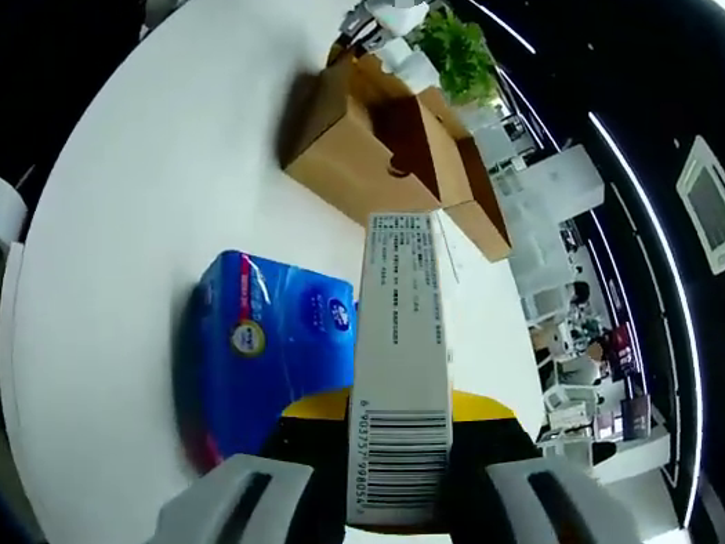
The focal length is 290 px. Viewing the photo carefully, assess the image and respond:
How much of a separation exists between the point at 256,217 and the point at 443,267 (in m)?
0.354

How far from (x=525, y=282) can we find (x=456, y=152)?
2.449ft

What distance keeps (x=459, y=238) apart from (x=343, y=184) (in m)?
0.410

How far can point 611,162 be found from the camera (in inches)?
127.43

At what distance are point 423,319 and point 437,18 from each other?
101.5 cm

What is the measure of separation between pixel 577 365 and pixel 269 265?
273.3 centimetres

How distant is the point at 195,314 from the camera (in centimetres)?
16.5

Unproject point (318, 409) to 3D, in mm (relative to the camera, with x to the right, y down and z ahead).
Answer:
(-15, 46, 90)

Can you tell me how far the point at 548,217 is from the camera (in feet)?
3.422

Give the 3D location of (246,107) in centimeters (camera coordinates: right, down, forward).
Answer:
(-13.0, -17.7, 26.2)

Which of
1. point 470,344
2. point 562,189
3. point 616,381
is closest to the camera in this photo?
point 470,344

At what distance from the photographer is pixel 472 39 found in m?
0.622

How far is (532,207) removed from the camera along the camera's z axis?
108.1cm

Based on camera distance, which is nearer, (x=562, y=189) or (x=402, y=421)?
(x=402, y=421)

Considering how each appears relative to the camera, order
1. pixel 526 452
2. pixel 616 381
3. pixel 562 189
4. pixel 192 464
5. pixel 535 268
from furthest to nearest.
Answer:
pixel 562 189, pixel 616 381, pixel 535 268, pixel 192 464, pixel 526 452

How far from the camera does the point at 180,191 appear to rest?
0.603 ft

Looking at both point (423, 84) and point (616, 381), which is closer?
point (423, 84)

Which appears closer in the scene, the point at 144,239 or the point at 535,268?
the point at 144,239

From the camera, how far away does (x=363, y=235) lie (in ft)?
1.137

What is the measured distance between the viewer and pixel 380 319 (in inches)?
3.50

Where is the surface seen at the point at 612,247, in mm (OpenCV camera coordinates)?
(4595, -403, 3904)

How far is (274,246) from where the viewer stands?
0.789ft

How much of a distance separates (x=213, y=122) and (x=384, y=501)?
297 mm
